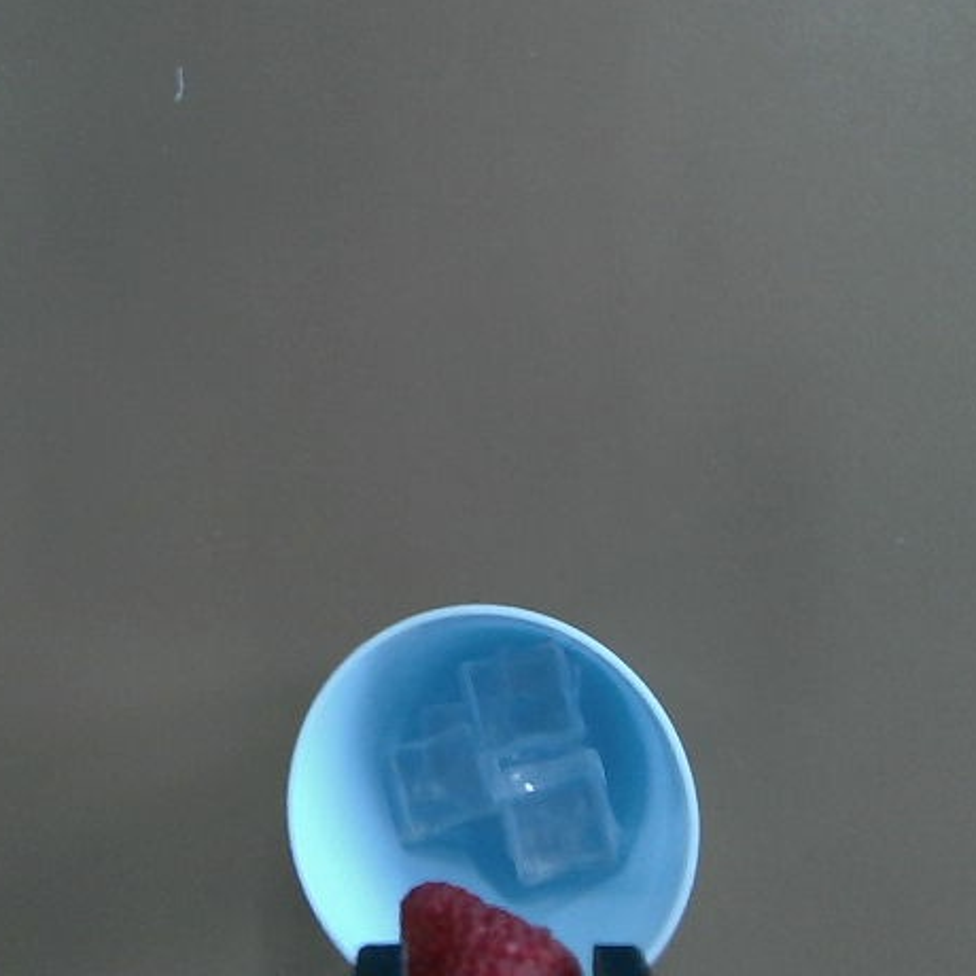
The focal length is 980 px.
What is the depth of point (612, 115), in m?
0.280
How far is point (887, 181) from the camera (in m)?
0.263
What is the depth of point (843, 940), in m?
0.241
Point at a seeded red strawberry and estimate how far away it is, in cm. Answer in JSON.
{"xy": [457, 934], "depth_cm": 15.5}
